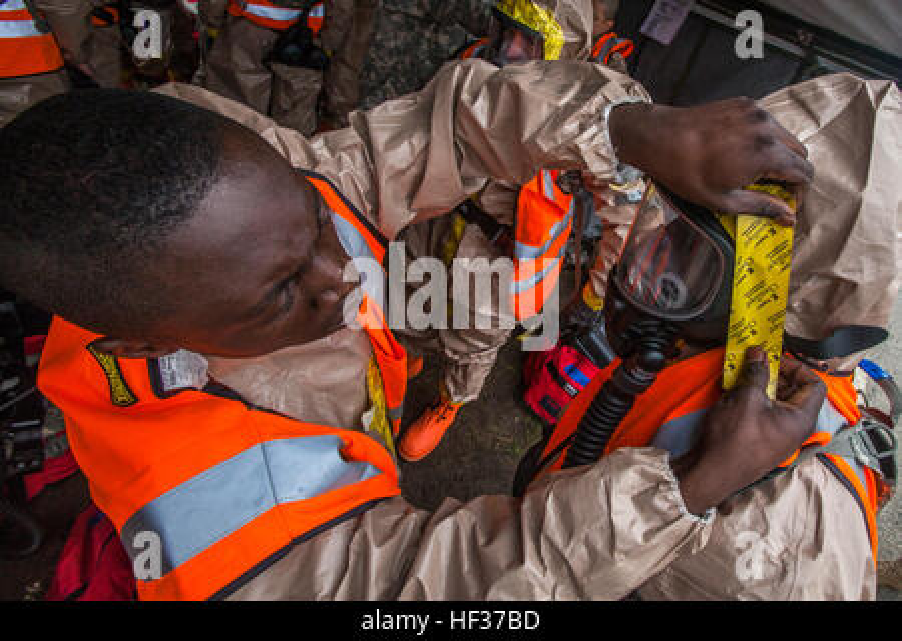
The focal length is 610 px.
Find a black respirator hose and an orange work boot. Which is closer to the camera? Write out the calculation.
Black respirator hose: pixel (622, 393), depth: about 71.7 cm
Orange work boot: pixel (427, 429), depth: about 144.4 cm
Compare the depths: 71.7 < 144.4
Closer: black respirator hose
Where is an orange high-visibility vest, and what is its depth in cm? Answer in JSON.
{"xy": [215, 457], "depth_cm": 64.0}
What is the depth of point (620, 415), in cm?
72.8
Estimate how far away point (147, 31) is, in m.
1.570
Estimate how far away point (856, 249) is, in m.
0.589
